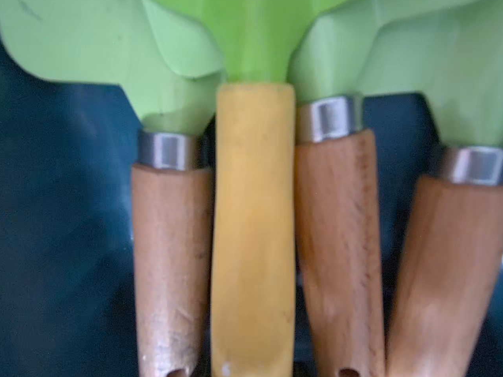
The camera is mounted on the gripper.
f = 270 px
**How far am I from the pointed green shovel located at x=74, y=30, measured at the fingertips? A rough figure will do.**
approximately 4 in

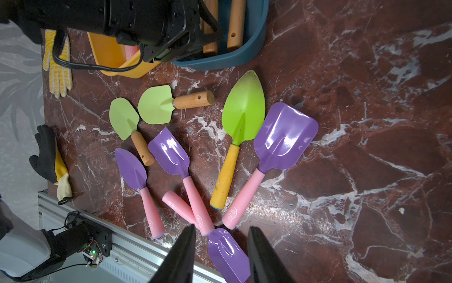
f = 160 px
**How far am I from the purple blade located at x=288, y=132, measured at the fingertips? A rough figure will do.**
approximately 7 in

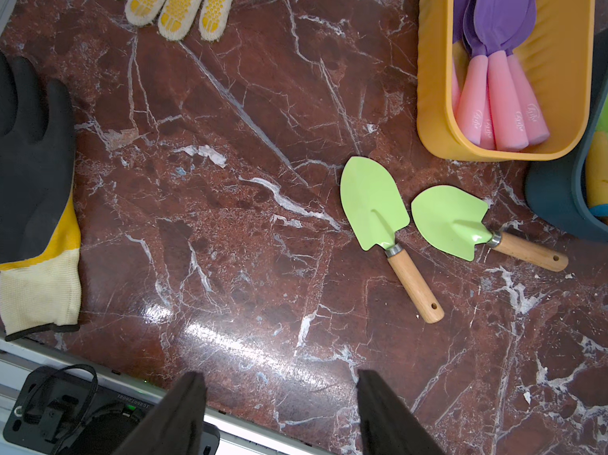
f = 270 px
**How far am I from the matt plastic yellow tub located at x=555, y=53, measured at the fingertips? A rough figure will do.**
approximately 17 in

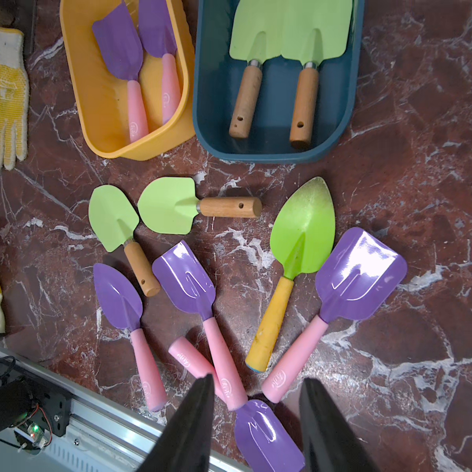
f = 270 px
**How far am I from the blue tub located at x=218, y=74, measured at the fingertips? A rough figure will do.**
approximately 13 in

